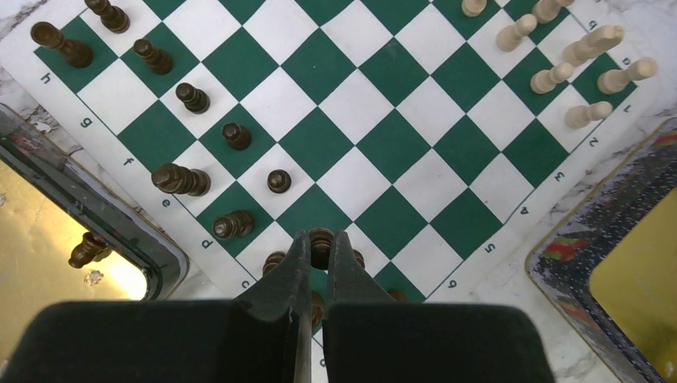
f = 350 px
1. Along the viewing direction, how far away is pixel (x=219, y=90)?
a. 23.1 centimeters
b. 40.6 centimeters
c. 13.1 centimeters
a.
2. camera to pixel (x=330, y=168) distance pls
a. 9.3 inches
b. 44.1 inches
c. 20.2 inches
a.
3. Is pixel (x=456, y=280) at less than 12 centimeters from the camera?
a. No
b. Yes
a.
